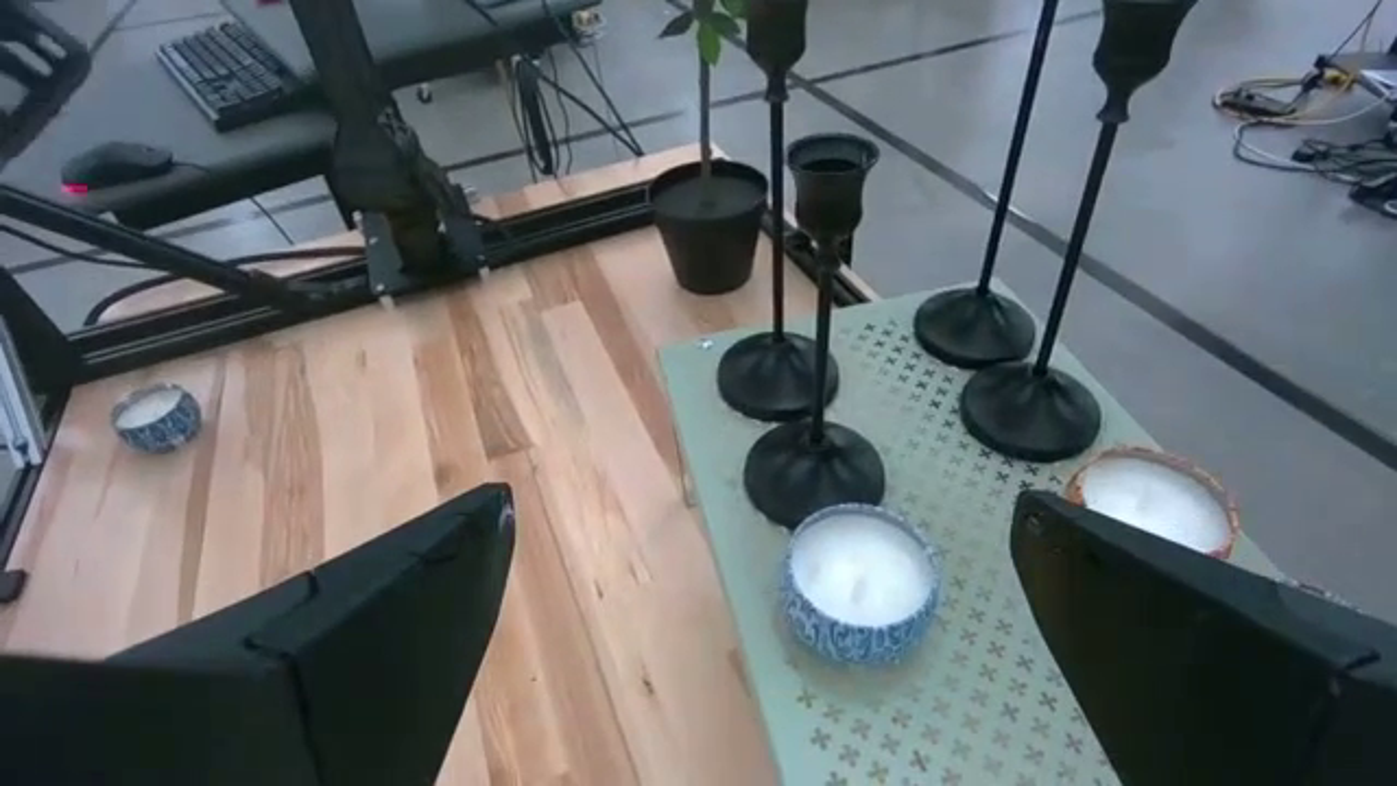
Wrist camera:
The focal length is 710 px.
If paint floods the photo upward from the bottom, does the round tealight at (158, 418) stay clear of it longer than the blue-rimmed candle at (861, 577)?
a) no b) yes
b)

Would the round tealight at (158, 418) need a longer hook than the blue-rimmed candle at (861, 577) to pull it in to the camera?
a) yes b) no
a)

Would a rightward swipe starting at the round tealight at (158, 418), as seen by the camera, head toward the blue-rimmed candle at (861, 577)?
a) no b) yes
b)

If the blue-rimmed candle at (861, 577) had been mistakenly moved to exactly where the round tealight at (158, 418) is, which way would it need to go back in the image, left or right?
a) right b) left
a)

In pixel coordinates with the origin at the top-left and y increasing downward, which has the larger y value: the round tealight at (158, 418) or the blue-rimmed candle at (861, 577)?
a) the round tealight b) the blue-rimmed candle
b)

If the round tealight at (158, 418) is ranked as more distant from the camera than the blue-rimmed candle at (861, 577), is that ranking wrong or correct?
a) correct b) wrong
a)

